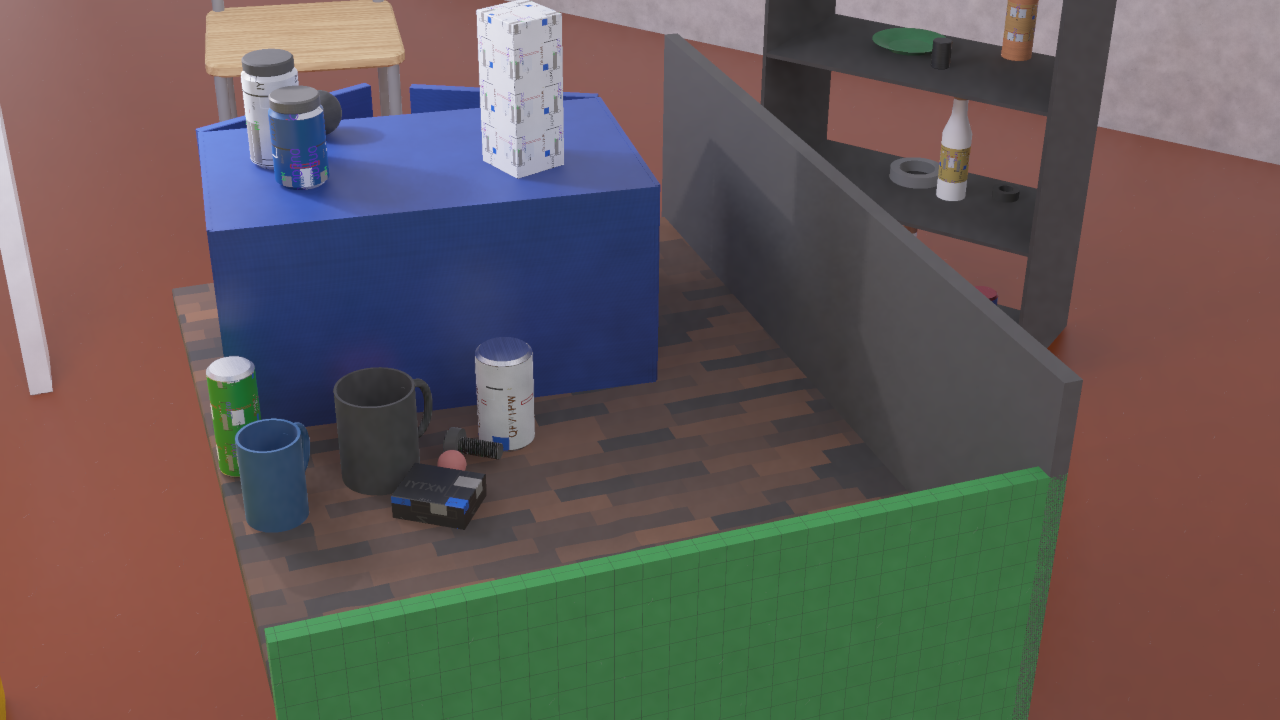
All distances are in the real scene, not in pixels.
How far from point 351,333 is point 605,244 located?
31.7 centimetres

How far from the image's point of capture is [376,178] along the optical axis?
6.425 feet

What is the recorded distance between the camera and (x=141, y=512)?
294.3cm

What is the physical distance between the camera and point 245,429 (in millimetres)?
1783

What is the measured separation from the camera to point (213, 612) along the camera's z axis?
269.8cm

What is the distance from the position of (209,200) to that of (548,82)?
1.360 ft

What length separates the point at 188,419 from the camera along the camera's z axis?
10.552 ft

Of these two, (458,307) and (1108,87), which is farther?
(1108,87)

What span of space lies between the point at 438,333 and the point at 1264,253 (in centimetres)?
259.2

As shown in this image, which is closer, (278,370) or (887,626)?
(887,626)

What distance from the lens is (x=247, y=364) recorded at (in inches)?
72.38

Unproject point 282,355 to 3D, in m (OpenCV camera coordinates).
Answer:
(-0.417, -0.005, 1.924)

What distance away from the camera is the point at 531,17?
6.201 feet

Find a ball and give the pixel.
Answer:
(452,460)

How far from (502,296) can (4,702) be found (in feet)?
3.694

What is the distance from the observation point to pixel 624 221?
1.955 metres

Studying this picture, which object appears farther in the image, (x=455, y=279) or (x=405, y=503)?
(x=455, y=279)

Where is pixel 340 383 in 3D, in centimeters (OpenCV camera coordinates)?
(-33.5, 2.6, 184.7)
